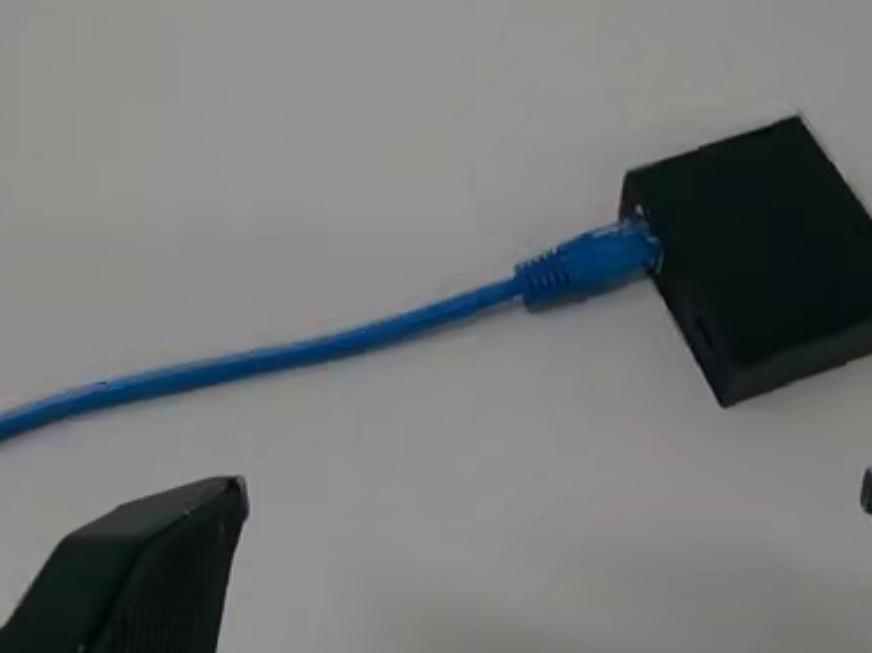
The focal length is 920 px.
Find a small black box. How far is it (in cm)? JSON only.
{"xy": [782, 283], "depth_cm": 17.5}
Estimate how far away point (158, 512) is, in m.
0.085
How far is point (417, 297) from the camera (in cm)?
20.1
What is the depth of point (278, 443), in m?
0.188
